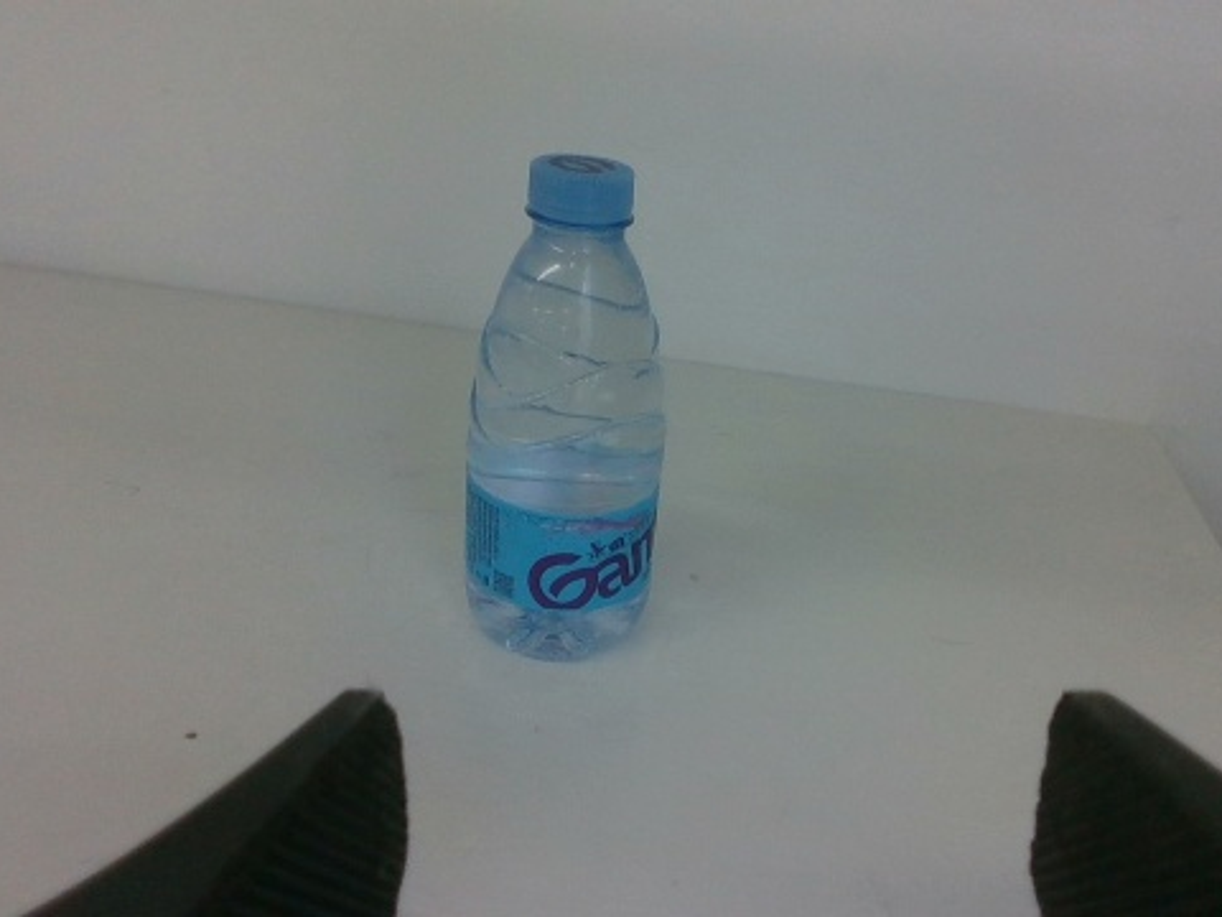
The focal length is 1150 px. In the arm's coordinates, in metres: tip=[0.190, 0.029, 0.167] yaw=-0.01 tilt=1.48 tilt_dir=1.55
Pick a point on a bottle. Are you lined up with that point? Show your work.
Bottle: pixel (563, 444)
Going straight down, the gripper lands: below the image
Offset right in the image ≈ -0.032 m
Offset up in the image ≈ 0.239 m
Image right, in the arm's axes = (cos(yaw), sin(yaw)) = (cos(-0.01), sin(-0.01)) = (1.000, -0.010)
Image up, in the arm's axes = (-sin(yaw), cos(yaw)) = (0.010, 1.000)
Move = offset right * image right + offset up * image up = -0.032 * (1.000, -0.010) + 0.239 * (0.010, 1.000) = (-0.030, 0.239) m
New position = tip + move = (0.190, 0.029) + (-0.030, 0.239) = (0.160, 0.268) m
Distance to move = sqrt((-0.030)^2 + 0.239^2) = 0.241 m
Lined up (within 0.02 m)? 0.241 >= 0.02, so no
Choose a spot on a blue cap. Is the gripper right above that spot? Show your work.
Blue cap: pixel (581, 187)
Going straight down, the gripper lands: below the image
Offset right in the image ≈ -0.034 m
Offset up in the image ≈ 0.254 m
Image right, in the arm's axes = (cos(yaw), sin(yaw)) = (cos(-0.01), sin(-0.01)) = (1.000, -0.010)
Image up, in the arm's axes = (-sin(yaw), cos(yaw)) = (0.010, 1.000)
Move = offset right * image right + offset up * image up = -0.034 * (1.000, -0.010) + 0.254 * (0.010, 1.000) = (-0.031, 0.254) m
New position = tip + move = (0.190, 0.029) + (-0.031, 0.254) = (0.159, 0.283) m
Distance to move = sqrt((-0.031)^2 + 0.254^2) = 0.256 m
Lined up (within 0.02 m)? 0.256 >= 0.02, so no
